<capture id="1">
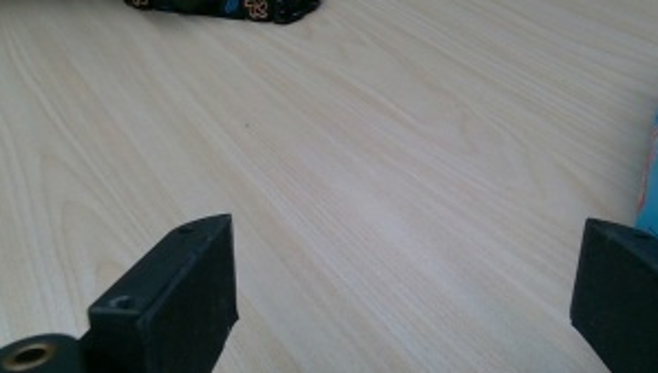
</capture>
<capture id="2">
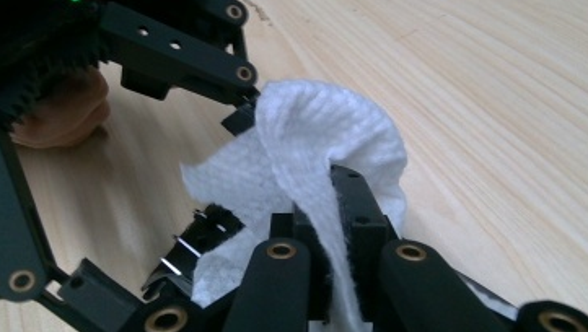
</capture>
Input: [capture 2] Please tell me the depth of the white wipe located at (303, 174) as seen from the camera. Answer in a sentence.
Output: The white wipe located at (303, 174) sits 0.090 metres from the camera.
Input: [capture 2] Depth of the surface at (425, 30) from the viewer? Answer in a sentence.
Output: The camera is separated from the surface at (425, 30) by 0.228 metres.
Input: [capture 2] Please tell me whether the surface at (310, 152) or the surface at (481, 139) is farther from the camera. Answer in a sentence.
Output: As for the surface at (310, 152) and the surface at (481, 139), the farther away is the surface at (481, 139).
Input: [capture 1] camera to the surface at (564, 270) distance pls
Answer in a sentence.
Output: The scene depth at the surface at (564, 270) is 0.178 metres.
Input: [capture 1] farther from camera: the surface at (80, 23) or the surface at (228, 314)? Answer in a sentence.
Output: Of the surface at (80, 23) and the surface at (228, 314), the one with the larger depth is the surface at (80, 23).
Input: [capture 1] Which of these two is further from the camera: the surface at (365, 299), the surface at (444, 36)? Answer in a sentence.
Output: When the surface at (365, 299) and the surface at (444, 36) are compared by camera distance, the farther is the surface at (444, 36).
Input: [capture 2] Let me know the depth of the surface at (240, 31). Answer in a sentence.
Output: Relative to the camera, the surface at (240, 31) sits at a depth of 0.127 metres.
